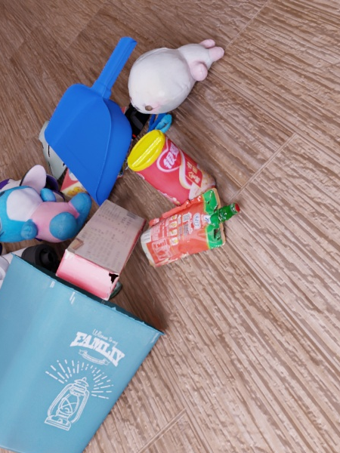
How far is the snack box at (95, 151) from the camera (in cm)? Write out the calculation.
Edge pixels: (97, 98), (97, 204)
Actual size across the line of sight ≈ 19.7 cm
Apparent size = 204 - 98 = 106 px
Focal length ≈ 690 px
Distance = focal length · actual size / apparent size = 690 · 19.7 / 106 = 128.2 cm
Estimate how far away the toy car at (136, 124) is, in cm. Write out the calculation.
Edge pixels: (148, 114), (134, 139)
Actual size across the line of sight ≈ 5.3 cm
Apparent size = √((148 - 134)² + (139 - 114)²) = 29 px
Distance = focal length · actual size / apparent size = 690 · 5.3 / 29 = 126.1 cm
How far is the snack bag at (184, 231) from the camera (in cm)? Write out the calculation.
Edge pixels: (145, 254), (238, 206)
Actual size across the line of sight ≈ 14.7 cm
Apparent size = √((238 - 145)² + (254 - 206)²) = 105 px
Distance = focal length · actual size / apparent size = 690 · 14.7 / 105 = 96.6 cm
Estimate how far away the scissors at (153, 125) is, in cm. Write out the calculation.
Edge pixels: (171, 114), (138, 167)
Actual size across the line of sight ≈ 11.0 cm
Apparent size = √((171 - 138)² + (167 - 114)²) = 62 px
Distance = focal length · actual size / apparent size = 690 · 11.0 / 62 = 122.4 cm
